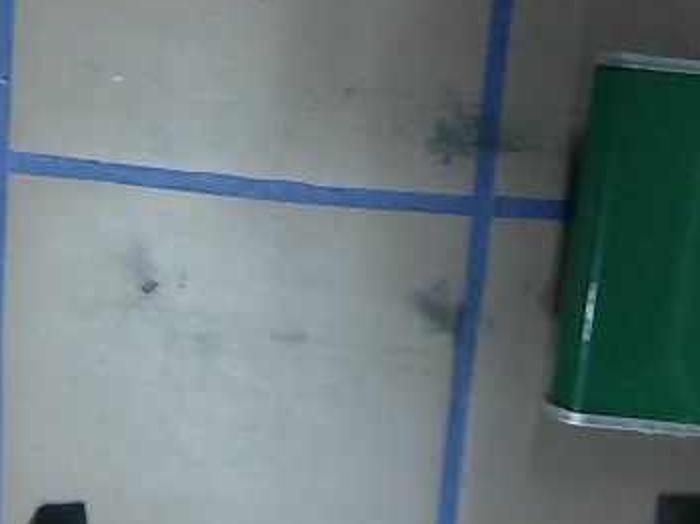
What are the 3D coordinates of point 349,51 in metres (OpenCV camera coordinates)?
(0.000, -0.103, 0.446)

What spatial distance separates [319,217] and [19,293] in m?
0.16

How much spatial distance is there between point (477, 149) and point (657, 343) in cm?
12.3

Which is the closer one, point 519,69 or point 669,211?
point 669,211

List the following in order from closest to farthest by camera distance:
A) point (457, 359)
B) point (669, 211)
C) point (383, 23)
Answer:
point (669, 211) → point (383, 23) → point (457, 359)

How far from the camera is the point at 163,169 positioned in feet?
1.50

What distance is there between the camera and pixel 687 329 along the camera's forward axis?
16.14 inches

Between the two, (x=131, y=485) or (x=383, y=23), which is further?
(x=131, y=485)

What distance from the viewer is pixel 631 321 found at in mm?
409

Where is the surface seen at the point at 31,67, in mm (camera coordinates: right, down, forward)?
(-157, -96, 442)

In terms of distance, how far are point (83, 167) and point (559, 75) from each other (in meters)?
0.24

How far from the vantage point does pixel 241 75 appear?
447 millimetres

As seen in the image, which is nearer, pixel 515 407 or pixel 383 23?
pixel 383 23

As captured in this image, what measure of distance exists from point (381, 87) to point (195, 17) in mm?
97

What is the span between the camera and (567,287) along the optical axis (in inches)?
16.25

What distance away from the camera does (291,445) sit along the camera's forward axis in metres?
0.49

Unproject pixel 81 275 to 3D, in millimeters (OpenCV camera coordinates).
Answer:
(-137, 7, 468)

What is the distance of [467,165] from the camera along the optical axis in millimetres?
461

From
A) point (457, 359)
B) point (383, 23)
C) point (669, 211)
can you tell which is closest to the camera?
point (669, 211)

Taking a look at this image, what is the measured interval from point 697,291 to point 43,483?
33.9 cm

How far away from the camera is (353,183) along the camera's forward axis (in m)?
0.46

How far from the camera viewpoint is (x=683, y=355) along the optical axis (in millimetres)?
412

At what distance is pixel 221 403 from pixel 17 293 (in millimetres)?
119
